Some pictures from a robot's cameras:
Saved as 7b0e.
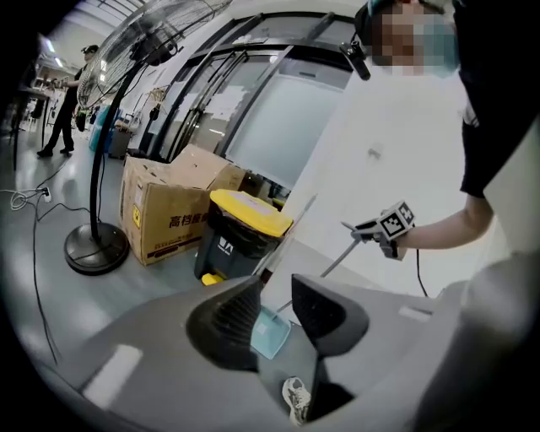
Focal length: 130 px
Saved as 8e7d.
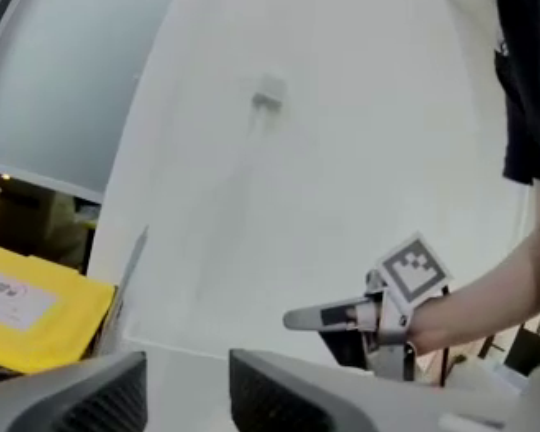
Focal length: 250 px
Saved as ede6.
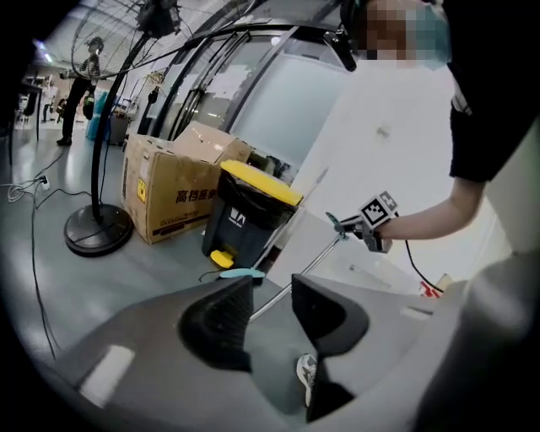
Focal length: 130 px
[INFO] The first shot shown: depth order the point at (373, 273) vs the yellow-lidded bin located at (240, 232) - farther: The point at (373, 273).
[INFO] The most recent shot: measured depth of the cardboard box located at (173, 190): 0.526 m.
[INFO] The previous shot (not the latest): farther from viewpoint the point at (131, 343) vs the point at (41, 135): The point at (41, 135).
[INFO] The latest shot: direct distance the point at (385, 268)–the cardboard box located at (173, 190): 1.190 m.
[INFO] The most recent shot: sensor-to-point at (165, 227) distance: 0.578 m.
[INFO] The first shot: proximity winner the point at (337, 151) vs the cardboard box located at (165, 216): The cardboard box located at (165, 216).
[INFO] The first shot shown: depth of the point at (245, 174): 1.520 m.
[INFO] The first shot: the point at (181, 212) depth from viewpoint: 0.627 m.
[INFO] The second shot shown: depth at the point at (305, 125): 0.802 m.
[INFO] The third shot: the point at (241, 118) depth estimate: 1.171 m.
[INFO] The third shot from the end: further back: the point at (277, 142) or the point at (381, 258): The point at (277, 142).
